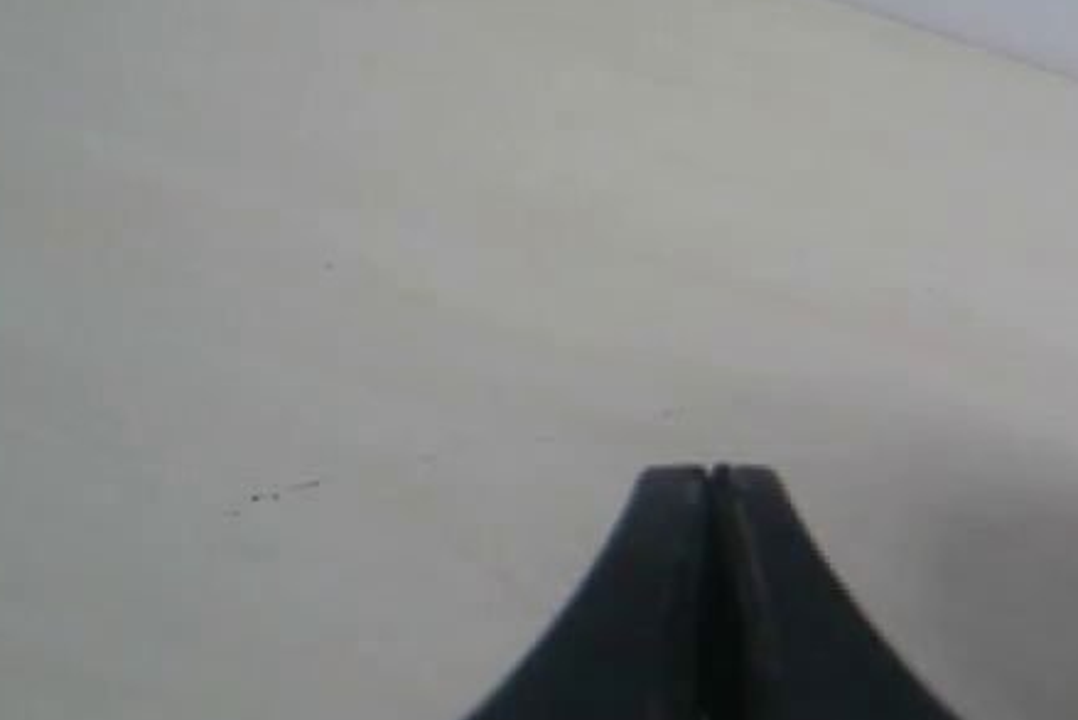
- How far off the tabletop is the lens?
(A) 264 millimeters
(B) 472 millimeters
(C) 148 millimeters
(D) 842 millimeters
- A
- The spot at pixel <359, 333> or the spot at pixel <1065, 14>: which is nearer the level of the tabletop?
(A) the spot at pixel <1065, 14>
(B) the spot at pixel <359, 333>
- B
